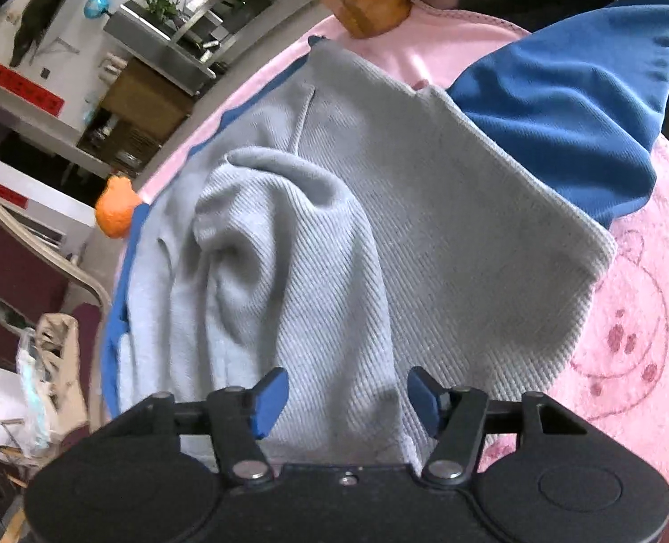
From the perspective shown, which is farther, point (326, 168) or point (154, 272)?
point (154, 272)

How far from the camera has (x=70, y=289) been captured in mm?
540

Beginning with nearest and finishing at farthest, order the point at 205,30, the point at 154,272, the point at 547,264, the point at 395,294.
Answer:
the point at 547,264 < the point at 395,294 < the point at 154,272 < the point at 205,30

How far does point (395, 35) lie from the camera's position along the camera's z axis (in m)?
0.30

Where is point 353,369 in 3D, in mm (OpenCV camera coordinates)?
(10, 52, 171)

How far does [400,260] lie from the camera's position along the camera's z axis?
191mm

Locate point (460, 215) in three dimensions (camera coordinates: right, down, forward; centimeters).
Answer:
(6.9, -3.2, 17.4)

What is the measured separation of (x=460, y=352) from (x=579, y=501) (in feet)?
0.39

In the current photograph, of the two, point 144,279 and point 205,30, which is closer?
point 144,279

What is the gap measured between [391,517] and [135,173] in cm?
285.2

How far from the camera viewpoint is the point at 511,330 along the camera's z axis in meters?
0.14

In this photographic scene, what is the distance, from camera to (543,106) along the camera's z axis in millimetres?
160

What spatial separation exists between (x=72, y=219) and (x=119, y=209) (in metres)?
3.40

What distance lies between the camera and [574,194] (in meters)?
0.14

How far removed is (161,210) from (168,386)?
28.3 cm

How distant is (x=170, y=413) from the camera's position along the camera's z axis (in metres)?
0.07

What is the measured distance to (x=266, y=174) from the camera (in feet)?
0.79

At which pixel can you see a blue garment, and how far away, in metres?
(566, 103), 0.149 metres
